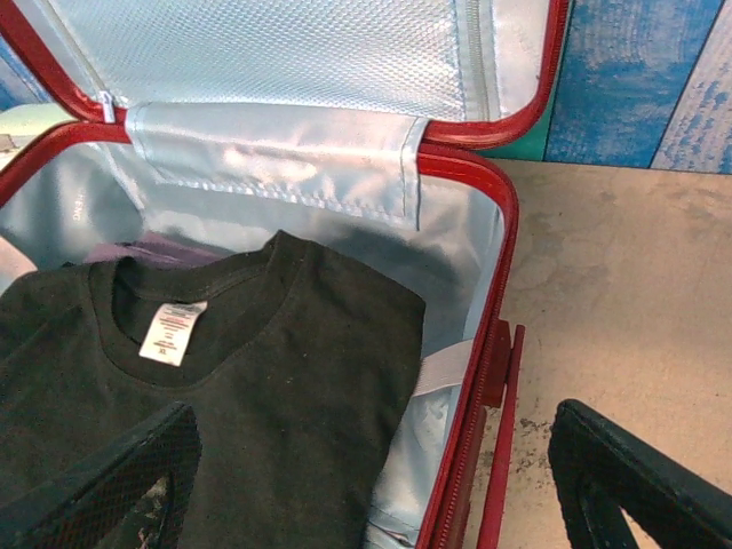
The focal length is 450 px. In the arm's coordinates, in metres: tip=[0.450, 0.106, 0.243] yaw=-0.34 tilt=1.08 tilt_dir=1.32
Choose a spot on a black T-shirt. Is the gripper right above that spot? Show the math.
Black T-shirt: pixel (262, 378)
Going straight down, the gripper lands at: (427, 515)
Gap right in the image: about -0.089 m
Gap up in the image: about 0.068 m
Image right, in the arm's axes = (cos(yaw), sin(yaw)) = (cos(-0.34), sin(-0.34)) = (0.943, -0.333)
Image up, in the arm's axes = (-sin(yaw), cos(yaw)) = (0.333, 0.943)
Move = gap right * image right + gap up * image up = -0.089 * (0.943, -0.333) + 0.068 * (0.333, 0.943) = (-0.061, 0.094) m
New position = tip + move = (0.450, 0.106) + (-0.061, 0.094) = (0.389, 0.200) m
Length of the move = sqrt((-0.061)^2 + 0.094^2) = 0.112 m
Lined up (within 0.02 m)? 0.112 >= 0.02, so no
